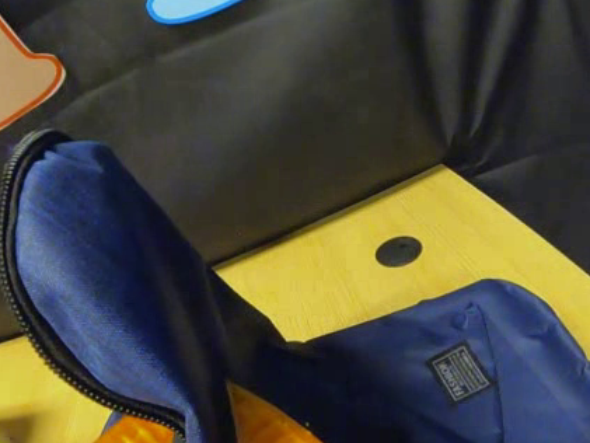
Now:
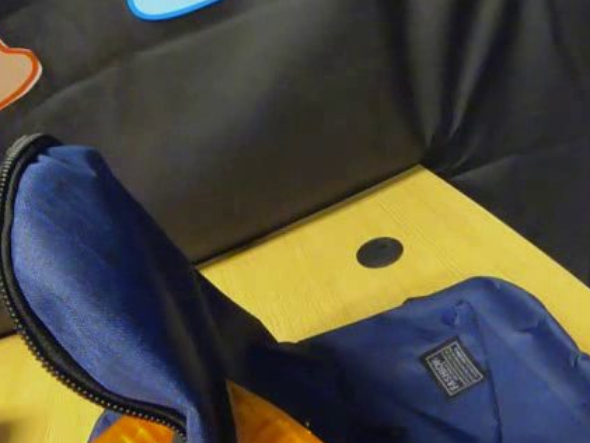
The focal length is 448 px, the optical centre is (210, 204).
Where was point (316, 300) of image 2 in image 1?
[333, 299]
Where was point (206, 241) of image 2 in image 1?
[230, 240]
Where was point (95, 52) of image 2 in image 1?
[117, 56]
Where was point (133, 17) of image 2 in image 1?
[153, 22]
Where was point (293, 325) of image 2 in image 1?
[309, 324]
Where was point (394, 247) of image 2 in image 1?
[413, 246]
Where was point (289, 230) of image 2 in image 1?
[311, 229]
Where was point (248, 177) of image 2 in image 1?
[270, 177]
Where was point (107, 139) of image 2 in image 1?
[129, 140]
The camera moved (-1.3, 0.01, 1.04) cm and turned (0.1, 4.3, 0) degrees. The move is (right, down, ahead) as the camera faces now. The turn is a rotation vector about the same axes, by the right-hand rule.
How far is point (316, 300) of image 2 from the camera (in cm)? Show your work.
Match in image 1: (333, 299)
Lens distortion: too large to triangulate
Depth by eye: about 44.5 cm
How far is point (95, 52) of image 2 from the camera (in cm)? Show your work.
Match in image 1: (117, 56)
Lens distortion: too large to triangulate
Depth by eye: about 40.0 cm
